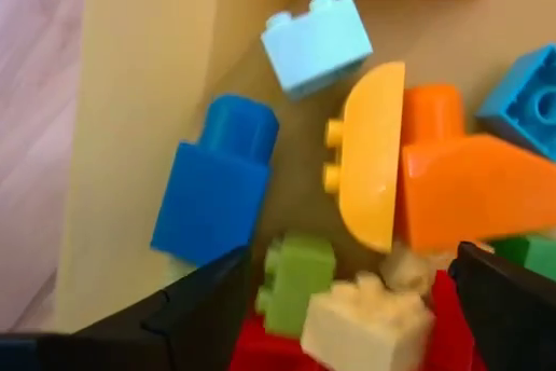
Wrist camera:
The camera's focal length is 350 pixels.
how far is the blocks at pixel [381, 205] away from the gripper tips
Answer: 2.3 centimetres
